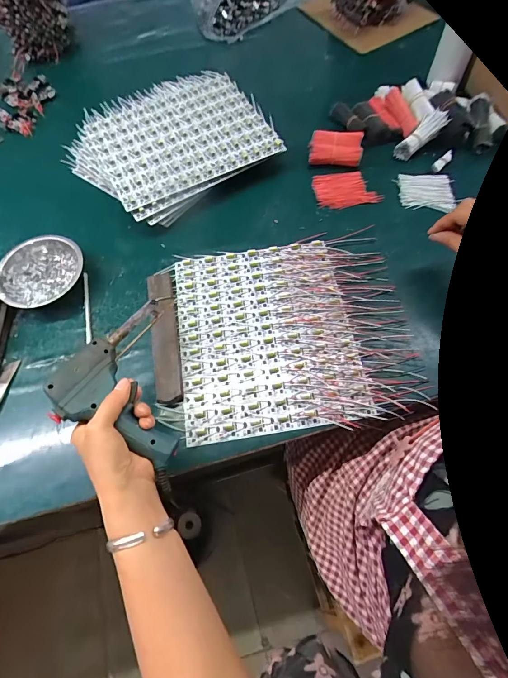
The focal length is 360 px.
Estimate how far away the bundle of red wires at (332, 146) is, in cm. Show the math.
Edge pixels: (309, 147), (363, 150)
Physical size ≈ 9.5 cm
Size in the image = √((363 − 309)² + (150 − 147)²) = 54 px
Depth = focal length × physical size / size in the image = 360 × 9.5 / 54 = 63.3 cm
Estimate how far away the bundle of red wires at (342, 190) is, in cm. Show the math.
Edge pixels: (318, 203), (380, 195)
Physical size ≈ 10.9 cm
Size in the image = √((380 − 318)² + (203 − 195)²) = 63 px
Depth = focal length × physical size / size in the image = 360 × 10.9 / 63 = 62.3 cm
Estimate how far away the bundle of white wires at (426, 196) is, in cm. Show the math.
Edge pixels: (398, 195), (454, 196)
Physical size ≈ 9.6 cm
Size in the image = √((454 − 398)² + (196 − 195)²) = 56 px
Depth = focal length × physical size / size in the image = 360 × 9.6 / 56 = 61.7 cm
